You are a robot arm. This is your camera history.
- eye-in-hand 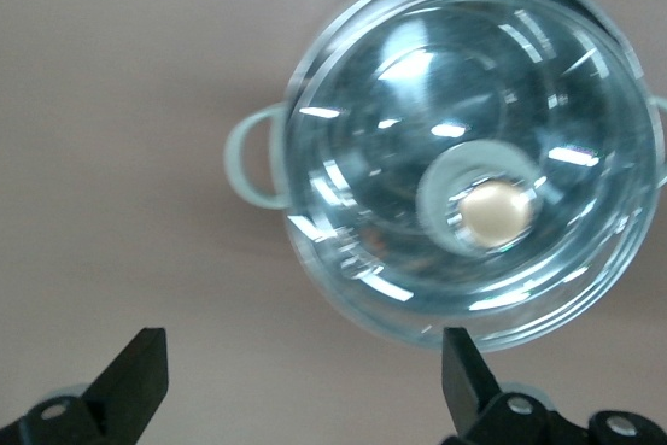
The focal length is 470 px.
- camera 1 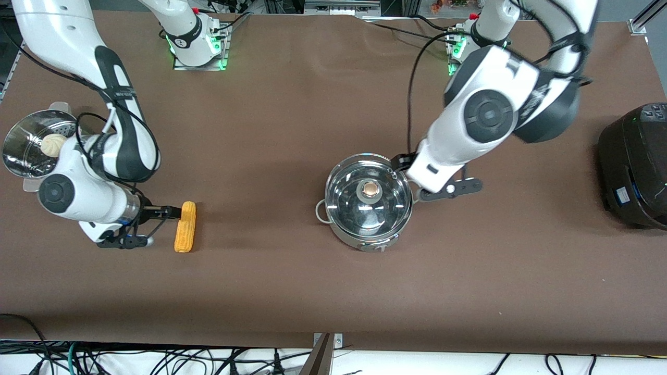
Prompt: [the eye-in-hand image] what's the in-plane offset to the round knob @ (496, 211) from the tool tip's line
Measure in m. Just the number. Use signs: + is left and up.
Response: -0.09, 0.03

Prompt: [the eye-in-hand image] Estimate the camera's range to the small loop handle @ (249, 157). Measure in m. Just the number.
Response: 0.44

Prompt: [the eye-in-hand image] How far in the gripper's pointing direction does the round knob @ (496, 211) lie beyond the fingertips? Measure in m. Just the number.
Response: 0.08

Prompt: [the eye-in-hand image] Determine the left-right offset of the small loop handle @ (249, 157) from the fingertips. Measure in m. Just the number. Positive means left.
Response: 0.07

